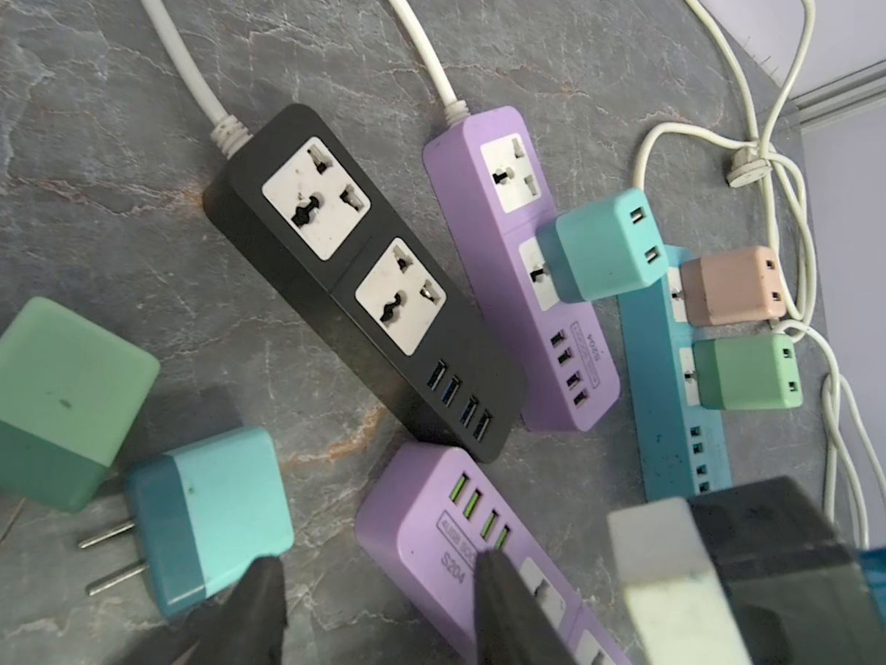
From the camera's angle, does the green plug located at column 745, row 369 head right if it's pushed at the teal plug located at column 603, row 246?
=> No
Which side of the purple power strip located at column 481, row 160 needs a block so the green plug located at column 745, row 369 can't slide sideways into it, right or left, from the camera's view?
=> Right
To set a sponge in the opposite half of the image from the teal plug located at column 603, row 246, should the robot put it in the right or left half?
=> Left
